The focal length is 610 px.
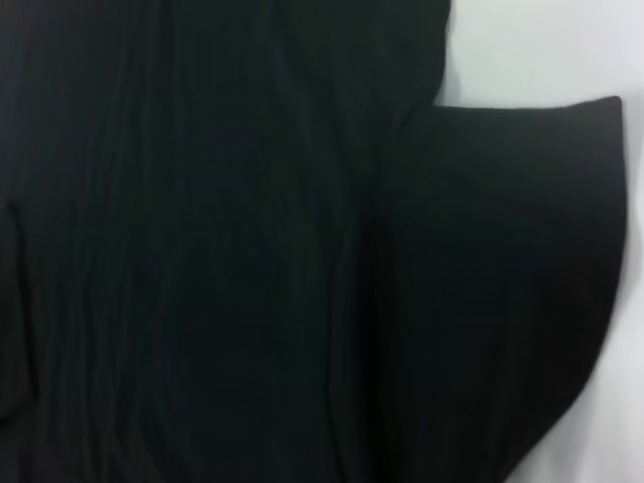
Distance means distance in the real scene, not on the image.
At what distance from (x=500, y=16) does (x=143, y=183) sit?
0.245m

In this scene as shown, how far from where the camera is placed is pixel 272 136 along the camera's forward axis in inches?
13.10

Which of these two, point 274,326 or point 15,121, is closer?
point 274,326

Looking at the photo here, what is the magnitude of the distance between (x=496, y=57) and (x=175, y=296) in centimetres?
21.4

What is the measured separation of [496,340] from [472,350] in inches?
0.41

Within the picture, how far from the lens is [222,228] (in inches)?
13.41

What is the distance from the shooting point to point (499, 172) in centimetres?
24.7

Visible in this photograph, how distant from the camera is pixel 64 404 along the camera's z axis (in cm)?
39.7

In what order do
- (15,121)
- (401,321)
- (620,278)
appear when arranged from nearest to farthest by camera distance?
1. (620,278)
2. (401,321)
3. (15,121)

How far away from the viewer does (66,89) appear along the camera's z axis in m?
0.503

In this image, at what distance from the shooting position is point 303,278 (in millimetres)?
295

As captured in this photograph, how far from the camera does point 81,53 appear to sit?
502 millimetres

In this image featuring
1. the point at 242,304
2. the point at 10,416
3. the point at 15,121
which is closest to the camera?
the point at 242,304

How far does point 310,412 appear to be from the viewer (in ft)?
0.900

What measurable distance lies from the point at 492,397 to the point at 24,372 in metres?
0.349

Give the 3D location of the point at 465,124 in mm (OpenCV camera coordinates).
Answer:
(58, -51, 262)

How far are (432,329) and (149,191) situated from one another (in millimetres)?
226

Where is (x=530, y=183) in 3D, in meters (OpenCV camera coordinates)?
(0.078, -0.023, 0.238)

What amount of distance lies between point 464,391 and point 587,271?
0.064 metres

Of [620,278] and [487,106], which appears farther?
[487,106]

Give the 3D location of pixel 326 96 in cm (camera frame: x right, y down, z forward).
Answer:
(-0.1, -7.6, 31.4)

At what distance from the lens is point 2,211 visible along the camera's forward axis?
52.5 cm

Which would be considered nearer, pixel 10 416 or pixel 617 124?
pixel 617 124
